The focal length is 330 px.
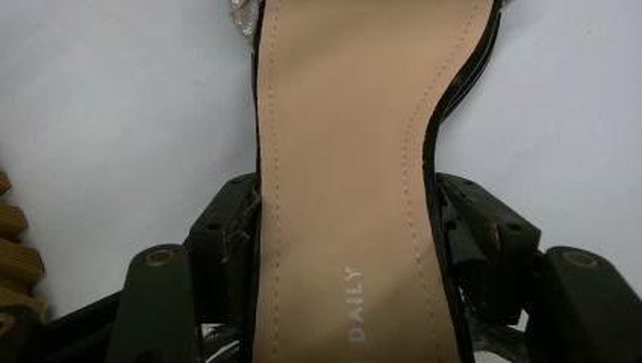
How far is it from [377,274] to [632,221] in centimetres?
10.3

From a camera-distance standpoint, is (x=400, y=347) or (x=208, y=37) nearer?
(x=400, y=347)

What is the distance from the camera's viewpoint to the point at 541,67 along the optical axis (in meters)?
0.123

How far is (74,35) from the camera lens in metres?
0.134

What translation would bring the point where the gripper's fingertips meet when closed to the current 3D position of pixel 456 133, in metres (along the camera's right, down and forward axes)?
(0.041, -0.025, 0.008)

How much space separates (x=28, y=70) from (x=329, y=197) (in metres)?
0.141

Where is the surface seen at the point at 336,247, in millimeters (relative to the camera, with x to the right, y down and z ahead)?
(4, 16, 81)

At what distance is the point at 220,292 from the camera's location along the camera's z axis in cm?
7.0

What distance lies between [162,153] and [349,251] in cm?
8.7

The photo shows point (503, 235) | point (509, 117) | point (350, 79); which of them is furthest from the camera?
point (509, 117)

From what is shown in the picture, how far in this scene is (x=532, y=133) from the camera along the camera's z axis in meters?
0.120

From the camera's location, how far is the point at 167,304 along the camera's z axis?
0.057 meters

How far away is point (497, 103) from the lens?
0.122 metres

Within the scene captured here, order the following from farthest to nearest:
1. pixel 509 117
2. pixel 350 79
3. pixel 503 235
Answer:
pixel 509 117 → pixel 350 79 → pixel 503 235

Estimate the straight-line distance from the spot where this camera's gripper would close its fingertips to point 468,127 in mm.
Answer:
54

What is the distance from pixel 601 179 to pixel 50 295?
20.7cm

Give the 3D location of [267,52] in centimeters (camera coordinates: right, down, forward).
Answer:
(-1.7, -4.1, 10.2)

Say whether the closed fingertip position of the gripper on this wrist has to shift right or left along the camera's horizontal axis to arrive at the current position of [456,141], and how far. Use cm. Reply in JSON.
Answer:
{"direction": "right", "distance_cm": 4.0}

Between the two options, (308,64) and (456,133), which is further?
(456,133)

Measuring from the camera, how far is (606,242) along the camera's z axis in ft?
0.375

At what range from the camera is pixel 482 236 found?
73 mm

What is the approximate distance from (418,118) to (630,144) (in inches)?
3.45

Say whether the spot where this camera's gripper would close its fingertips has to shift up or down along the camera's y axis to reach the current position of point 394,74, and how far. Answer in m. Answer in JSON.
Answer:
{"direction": "up", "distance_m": 0.040}

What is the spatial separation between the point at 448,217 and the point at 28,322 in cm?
8.7

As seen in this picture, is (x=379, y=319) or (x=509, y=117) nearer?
(x=379, y=319)

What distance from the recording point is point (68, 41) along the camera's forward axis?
0.440 feet

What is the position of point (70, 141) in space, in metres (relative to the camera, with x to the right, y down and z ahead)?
(-0.099, -0.016, 0.129)
